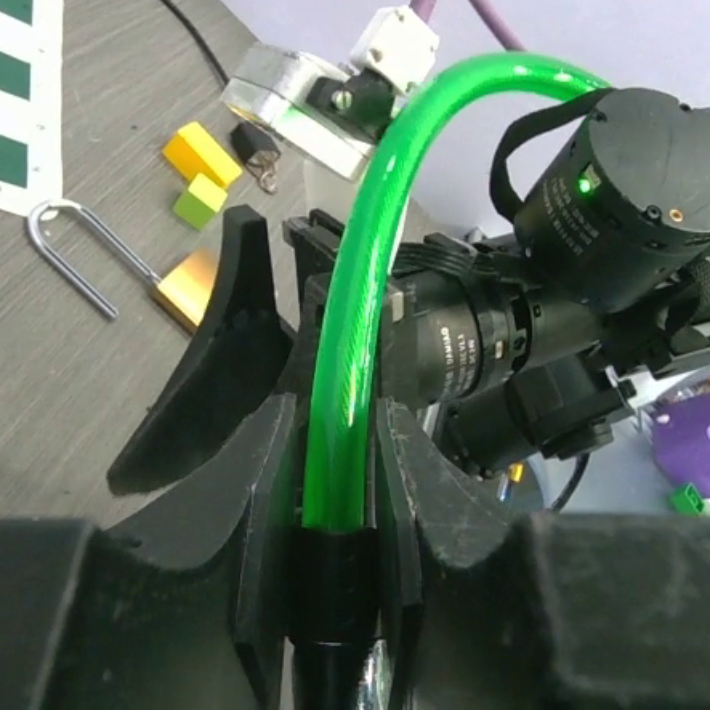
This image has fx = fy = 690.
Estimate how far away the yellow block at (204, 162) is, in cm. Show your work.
Physical span ≈ 5.2 cm
Edges: (176, 134), (228, 187)
Apparent span = √((228 - 176)² + (187 - 134)²) = 74 px
Depth = focal length × physical span / apparent span = 690 × 5.2 / 74 = 48.5 cm
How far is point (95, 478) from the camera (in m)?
0.355
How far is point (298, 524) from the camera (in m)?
0.117
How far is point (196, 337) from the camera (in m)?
0.268
